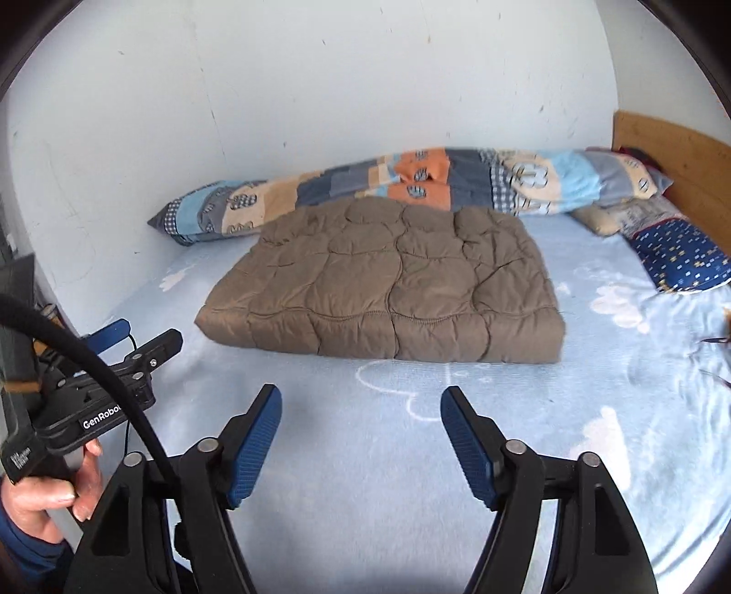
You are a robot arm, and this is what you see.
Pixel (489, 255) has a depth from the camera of 0.354 meters.
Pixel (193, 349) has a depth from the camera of 0.449 meters.
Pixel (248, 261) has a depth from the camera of 0.501 meters.
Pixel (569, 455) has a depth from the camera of 0.199 meters.
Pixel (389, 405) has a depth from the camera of 0.306 meters.
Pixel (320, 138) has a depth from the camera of 1.077 meters.
